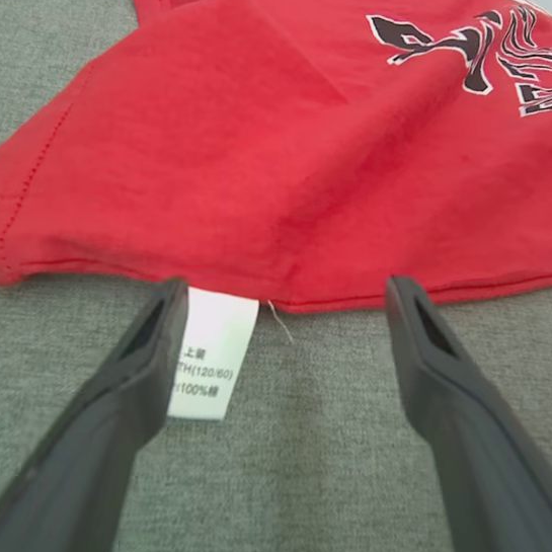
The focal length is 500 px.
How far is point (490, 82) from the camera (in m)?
0.250
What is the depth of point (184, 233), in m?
0.128
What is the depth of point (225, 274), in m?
0.128
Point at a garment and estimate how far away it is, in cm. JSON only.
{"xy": [349, 124], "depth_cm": 17.6}
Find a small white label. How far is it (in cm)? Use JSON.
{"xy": [220, 314], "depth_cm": 12.4}
